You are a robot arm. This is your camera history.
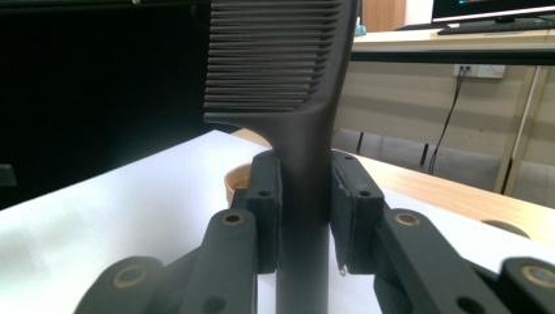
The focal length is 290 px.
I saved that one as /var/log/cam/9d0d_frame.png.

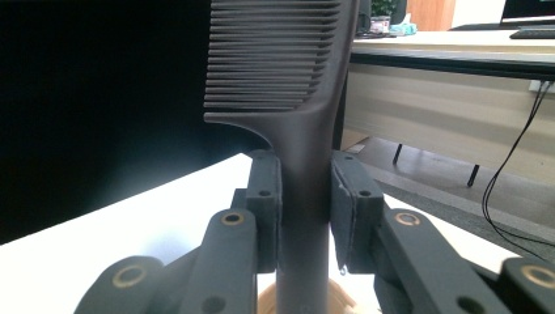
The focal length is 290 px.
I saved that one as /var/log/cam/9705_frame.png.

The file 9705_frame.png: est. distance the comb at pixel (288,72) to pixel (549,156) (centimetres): 139
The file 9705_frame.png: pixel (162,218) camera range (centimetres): 39
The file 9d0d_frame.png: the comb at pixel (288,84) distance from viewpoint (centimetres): 8
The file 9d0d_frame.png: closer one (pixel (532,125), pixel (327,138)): pixel (327,138)
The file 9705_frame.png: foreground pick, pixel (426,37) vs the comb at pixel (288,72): comb at pixel (288,72)
